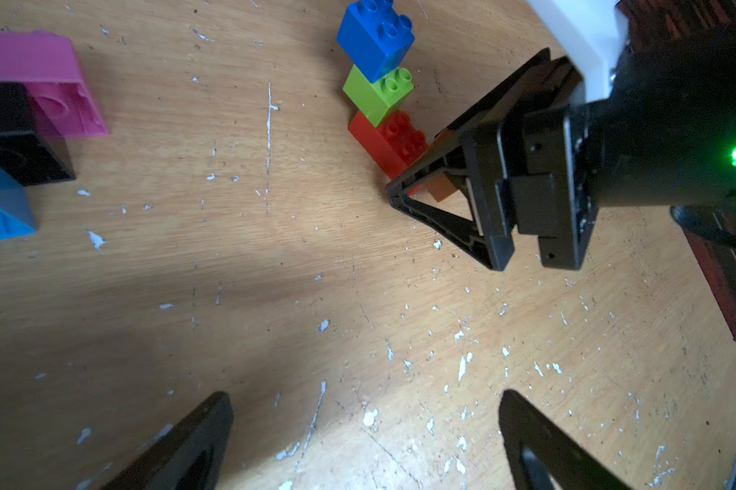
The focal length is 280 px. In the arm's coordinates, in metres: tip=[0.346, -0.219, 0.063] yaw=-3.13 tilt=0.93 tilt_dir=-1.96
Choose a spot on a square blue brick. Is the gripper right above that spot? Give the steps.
Square blue brick: pixel (375, 38)
Spot straight below the gripper: (309, 389)
Offset right in the picture ≈ 0.006 m
Offset up in the picture ≈ 0.163 m
Picture right, in the arm's axes = (cos(yaw), sin(yaw)) = (cos(-3.13), sin(-3.13)) = (-1.000, -0.012)
Picture up, in the arm's axes = (-sin(yaw), cos(yaw)) = (0.012, -1.000)
Move = offset right × picture right + offset up × picture up = 0.006 × (-1.000, -0.012) + 0.163 × (0.012, -1.000) = (-0.004, -0.163) m
New position = tip + move = (0.346, -0.219) + (-0.004, -0.163) = (0.342, -0.382) m
Length of the move = √((-0.004)² + (-0.163)²) = 0.163 m
Lined up (within 0.02 m)? 0.163 ≥ 0.02, so no
